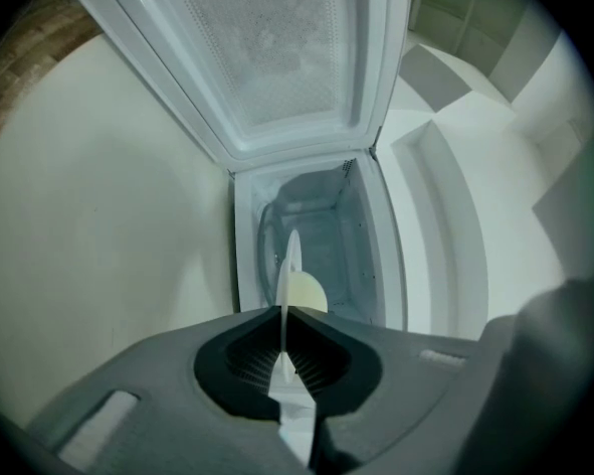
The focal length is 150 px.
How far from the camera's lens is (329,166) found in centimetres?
23.9

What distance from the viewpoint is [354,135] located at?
181mm

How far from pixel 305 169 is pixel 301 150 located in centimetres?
4.1

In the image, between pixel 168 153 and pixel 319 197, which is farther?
pixel 319 197

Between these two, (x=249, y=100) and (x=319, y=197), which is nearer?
(x=249, y=100)

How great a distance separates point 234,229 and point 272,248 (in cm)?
8.7

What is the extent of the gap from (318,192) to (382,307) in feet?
0.972

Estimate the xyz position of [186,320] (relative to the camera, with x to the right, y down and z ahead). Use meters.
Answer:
(-0.120, 0.093, 0.131)

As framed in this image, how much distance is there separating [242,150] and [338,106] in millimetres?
138

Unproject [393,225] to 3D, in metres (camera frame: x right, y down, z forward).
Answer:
(0.137, -0.016, 0.197)

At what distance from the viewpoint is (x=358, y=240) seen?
345 mm

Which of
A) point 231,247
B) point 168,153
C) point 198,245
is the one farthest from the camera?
point 231,247

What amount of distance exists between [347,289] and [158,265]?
0.438 meters

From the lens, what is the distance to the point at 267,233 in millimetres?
284

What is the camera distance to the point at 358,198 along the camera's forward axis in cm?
26.1

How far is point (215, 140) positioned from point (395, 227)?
0.271m

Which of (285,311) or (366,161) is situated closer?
(285,311)

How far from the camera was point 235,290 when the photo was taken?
0.234 meters

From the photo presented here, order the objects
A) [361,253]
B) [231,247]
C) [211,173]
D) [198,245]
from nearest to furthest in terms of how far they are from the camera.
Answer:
1. [198,245]
2. [211,173]
3. [231,247]
4. [361,253]

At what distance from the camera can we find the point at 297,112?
15.1 cm

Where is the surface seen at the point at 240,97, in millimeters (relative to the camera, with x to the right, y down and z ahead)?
(-59, -154, 122)

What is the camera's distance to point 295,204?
445 mm

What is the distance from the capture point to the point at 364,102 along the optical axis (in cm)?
13.2
